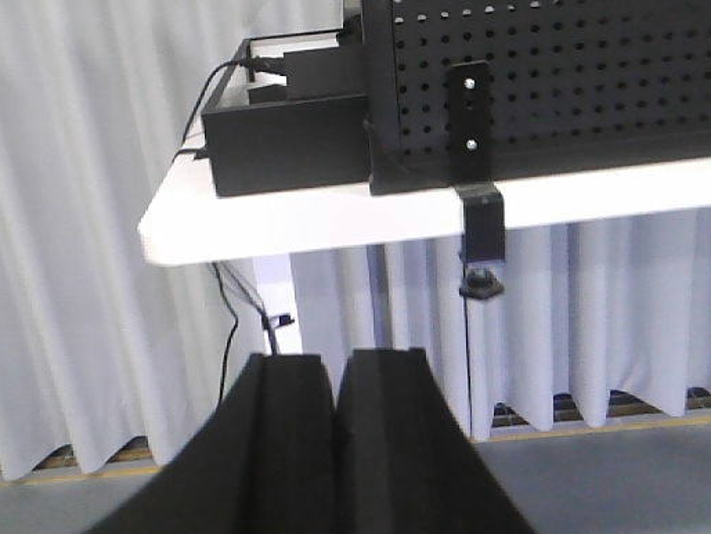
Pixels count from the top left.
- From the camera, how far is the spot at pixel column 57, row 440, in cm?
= 156.5
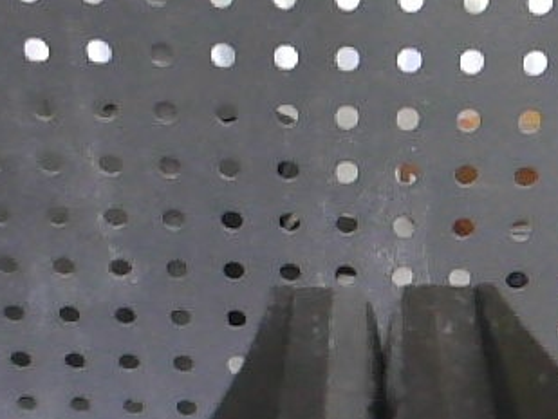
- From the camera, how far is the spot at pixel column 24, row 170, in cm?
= 25.3
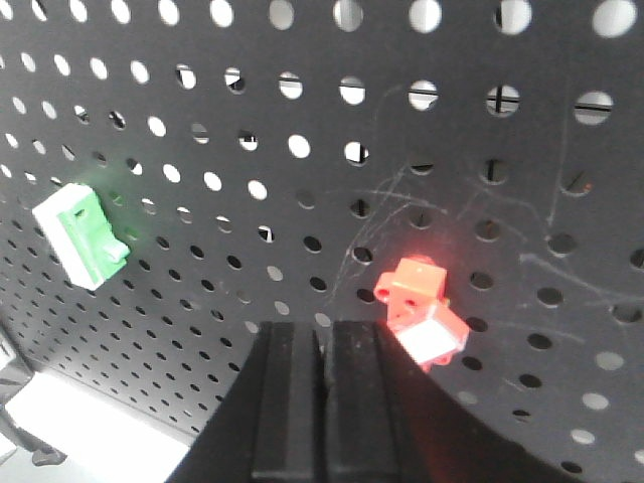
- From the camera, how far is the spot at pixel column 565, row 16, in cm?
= 9.7
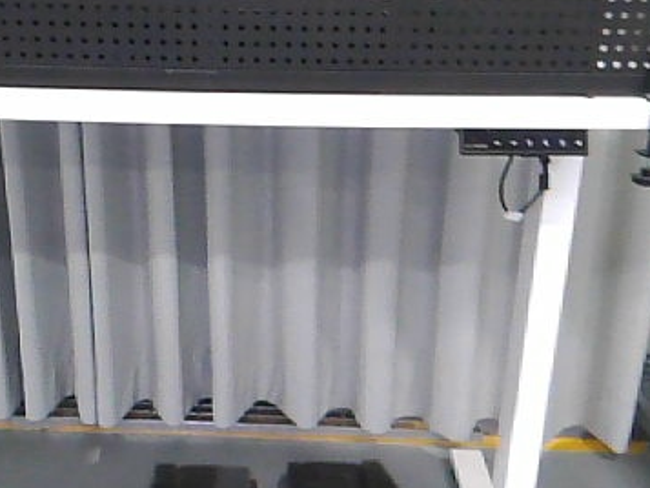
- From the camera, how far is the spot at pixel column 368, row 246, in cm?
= 173.3
